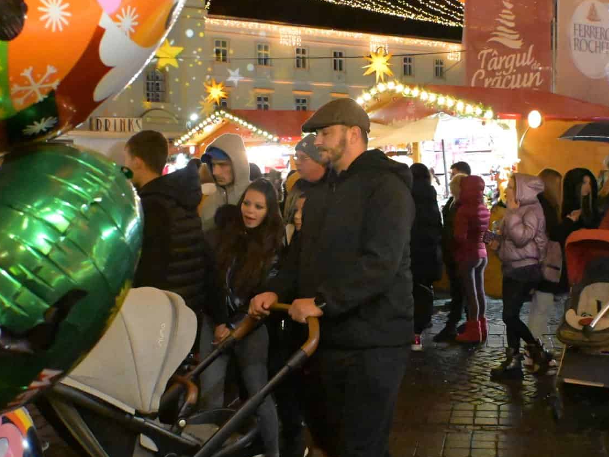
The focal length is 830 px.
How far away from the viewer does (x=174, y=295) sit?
332 centimetres

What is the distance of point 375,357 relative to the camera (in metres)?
3.63

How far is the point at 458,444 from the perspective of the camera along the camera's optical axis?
5646mm

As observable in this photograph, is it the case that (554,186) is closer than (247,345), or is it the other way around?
(247,345)

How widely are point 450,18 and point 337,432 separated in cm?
2627

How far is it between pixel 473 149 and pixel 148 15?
14.6 meters

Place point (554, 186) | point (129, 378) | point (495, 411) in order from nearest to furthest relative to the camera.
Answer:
1. point (129, 378)
2. point (495, 411)
3. point (554, 186)

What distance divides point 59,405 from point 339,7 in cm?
4864

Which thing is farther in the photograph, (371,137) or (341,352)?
(371,137)

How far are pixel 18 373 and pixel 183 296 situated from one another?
3.12 metres

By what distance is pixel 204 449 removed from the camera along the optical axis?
321 centimetres

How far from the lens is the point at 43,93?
5.18 ft

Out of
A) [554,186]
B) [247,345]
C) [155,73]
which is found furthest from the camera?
[155,73]

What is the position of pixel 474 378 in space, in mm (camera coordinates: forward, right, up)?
(7472, 1541, -1360)

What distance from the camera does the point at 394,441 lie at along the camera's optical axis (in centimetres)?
578

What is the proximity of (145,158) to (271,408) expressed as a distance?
1.72m

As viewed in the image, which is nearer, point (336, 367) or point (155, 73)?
point (336, 367)

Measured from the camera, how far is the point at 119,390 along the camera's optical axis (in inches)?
117

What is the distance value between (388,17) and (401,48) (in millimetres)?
1979

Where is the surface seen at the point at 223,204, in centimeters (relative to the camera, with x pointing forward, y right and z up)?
(644, -61, 19)

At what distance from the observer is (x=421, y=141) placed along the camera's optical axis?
13.7m

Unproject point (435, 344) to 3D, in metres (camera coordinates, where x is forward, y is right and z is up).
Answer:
(9.06, 1.44, -1.28)

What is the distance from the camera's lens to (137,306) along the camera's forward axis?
310cm
